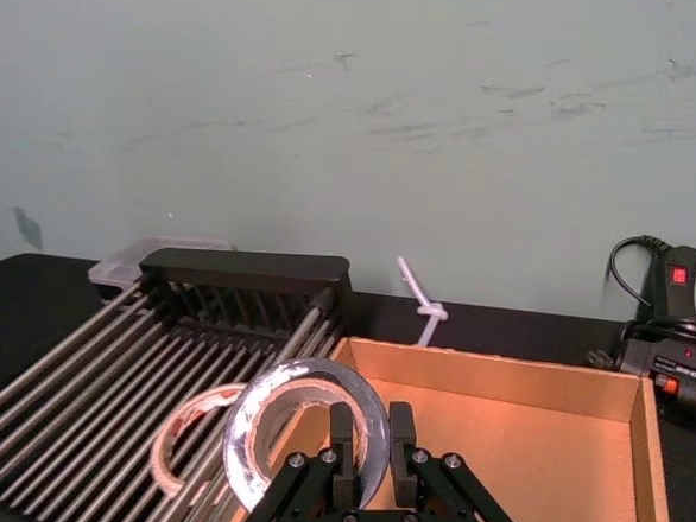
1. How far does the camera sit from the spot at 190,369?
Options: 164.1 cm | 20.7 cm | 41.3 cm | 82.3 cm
41.3 cm
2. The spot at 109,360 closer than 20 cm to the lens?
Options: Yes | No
No
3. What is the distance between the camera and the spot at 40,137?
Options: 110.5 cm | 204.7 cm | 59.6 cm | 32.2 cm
59.6 cm
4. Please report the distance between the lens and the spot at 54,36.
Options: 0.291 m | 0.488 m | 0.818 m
0.488 m
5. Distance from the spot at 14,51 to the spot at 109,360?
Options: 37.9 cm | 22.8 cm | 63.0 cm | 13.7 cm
37.9 cm
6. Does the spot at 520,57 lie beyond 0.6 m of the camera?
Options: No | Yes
No
